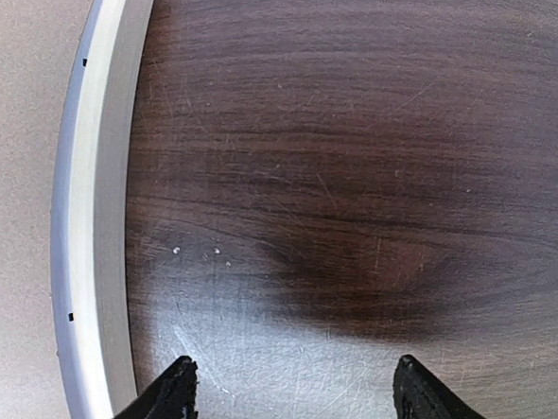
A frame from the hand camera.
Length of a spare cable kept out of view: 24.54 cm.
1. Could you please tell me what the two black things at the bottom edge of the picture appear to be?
Gripper fingertips
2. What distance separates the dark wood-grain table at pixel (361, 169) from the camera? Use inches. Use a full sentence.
The distance from the camera to the dark wood-grain table at pixel (361, 169) is 5.3 inches.
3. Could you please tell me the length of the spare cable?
24.54 cm
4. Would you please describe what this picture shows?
A close view looks down on a scratched, dark wood-grain surface with a pale strip along its left side, a greyish-beige area beyond it, and two black fingertips at the bottom.
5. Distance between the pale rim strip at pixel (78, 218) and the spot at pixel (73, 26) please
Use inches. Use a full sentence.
As the crow flies, the pale rim strip at pixel (78, 218) to the spot at pixel (73, 26) is 4.3 inches.
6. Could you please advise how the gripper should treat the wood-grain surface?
Avoid scraping or pressing hard on it.
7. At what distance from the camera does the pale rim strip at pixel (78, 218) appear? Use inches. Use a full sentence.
The distance between the lens and the pale rim strip at pixel (78, 218) is 5.2 inches.
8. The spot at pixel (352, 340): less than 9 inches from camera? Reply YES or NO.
YES
